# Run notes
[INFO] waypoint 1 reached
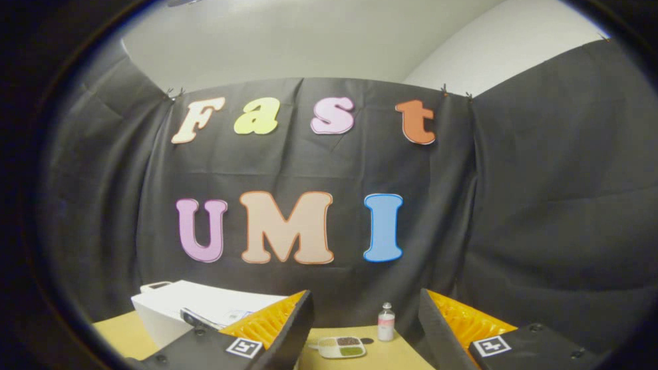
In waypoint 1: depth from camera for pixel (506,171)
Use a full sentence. The camera is separated from pixel (506,171) by 65.7 cm.
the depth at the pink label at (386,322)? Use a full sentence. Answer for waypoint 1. The range from the camera to the pink label at (386,322) is 58.3 cm.
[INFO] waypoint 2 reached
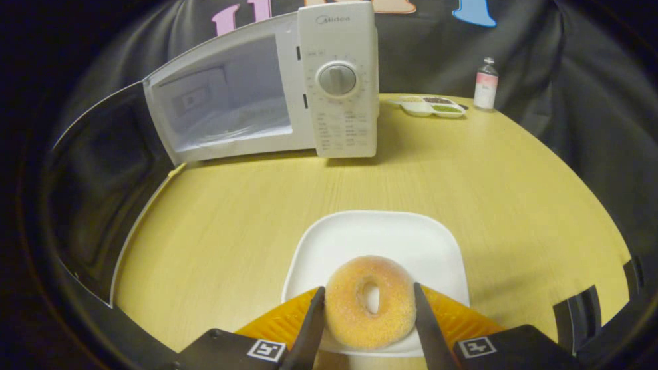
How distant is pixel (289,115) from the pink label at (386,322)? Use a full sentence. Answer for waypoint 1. The straight-line distance between the pink label at (386,322) and pixel (289,115) is 100.6 cm.
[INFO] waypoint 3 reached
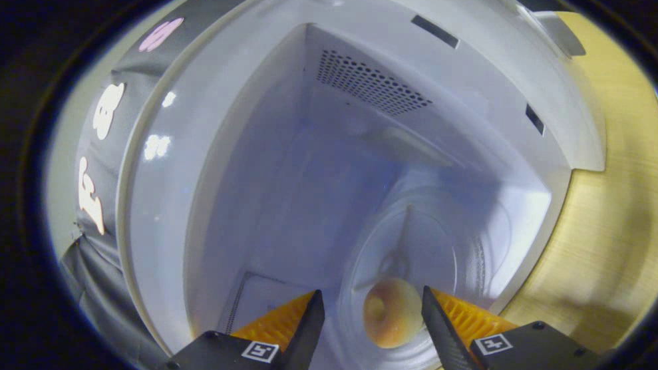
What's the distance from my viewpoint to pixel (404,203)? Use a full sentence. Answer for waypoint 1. The camera sees pixel (404,203) at a depth of 82.6 cm.
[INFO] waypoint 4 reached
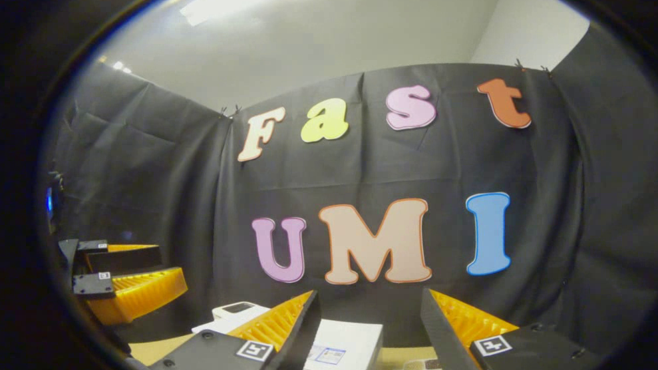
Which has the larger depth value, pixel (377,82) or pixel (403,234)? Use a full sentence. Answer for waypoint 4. Comparing pixel (377,82) with pixel (403,234), the object at greater depth is pixel (377,82).
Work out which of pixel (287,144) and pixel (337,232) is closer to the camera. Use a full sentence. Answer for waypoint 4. Measured from the camera, the closer of pixel (287,144) and pixel (337,232) is pixel (337,232).
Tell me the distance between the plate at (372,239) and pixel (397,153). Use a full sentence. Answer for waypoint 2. Between the plate at (372,239) and pixel (397,153), the distance is 17.7 cm.
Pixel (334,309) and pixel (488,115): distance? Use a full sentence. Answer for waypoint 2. The Euclidean distance from pixel (334,309) to pixel (488,115) measures 61.2 cm.
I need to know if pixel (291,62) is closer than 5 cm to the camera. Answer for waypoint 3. no
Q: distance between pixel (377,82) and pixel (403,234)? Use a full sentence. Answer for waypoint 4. The segment joining pixel (377,82) and pixel (403,234) has a length of 67.9 cm.
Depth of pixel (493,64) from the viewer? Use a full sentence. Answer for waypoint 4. The distance between the lens and pixel (493,64) is 58.2 cm.
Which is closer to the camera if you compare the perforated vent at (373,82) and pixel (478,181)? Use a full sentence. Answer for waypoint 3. Of the perforated vent at (373,82) and pixel (478,181), the camera is closer to the perforated vent at (373,82).
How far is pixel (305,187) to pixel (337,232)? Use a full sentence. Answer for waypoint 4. The actual distance between pixel (305,187) and pixel (337,232) is close to 23.0 cm.
